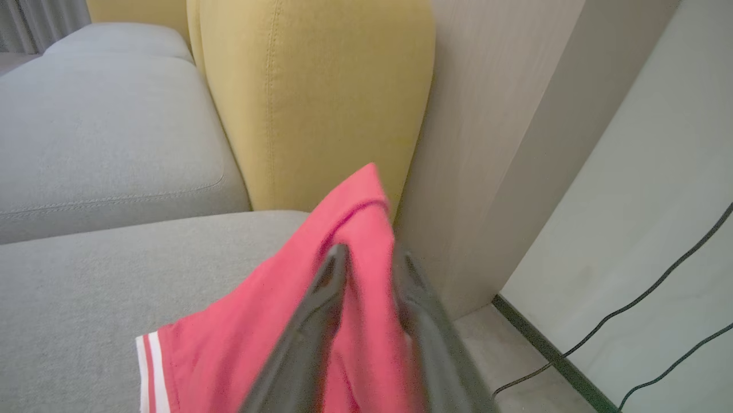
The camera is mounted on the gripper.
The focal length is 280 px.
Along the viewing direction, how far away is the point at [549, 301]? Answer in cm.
I'd say 66.9 centimeters.

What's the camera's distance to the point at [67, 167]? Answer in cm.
Around 42.5 centimeters.

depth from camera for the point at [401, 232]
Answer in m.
Around 0.679 meters.

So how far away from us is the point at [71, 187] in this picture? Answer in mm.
The camera is 401 millimeters from the point at [71, 187].

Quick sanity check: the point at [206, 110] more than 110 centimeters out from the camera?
no

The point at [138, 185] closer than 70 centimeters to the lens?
yes

